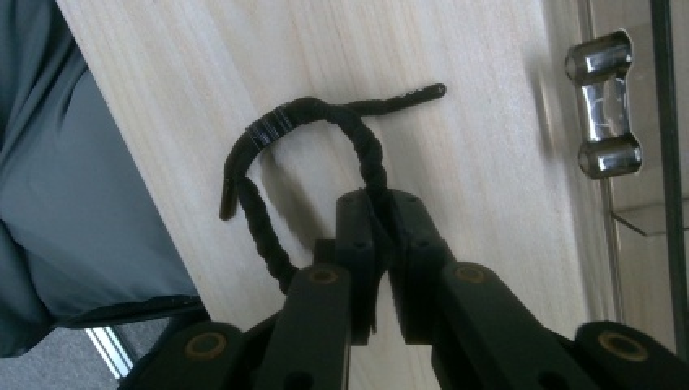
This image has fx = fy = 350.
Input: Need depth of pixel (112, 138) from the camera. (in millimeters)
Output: 145 millimeters
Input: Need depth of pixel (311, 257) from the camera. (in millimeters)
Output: 115 millimeters
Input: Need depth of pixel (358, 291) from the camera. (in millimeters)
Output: 76 millimeters
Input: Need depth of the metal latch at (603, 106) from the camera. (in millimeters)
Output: 85 millimeters
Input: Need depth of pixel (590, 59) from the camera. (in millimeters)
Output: 80 millimeters
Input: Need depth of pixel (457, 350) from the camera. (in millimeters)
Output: 64 millimeters
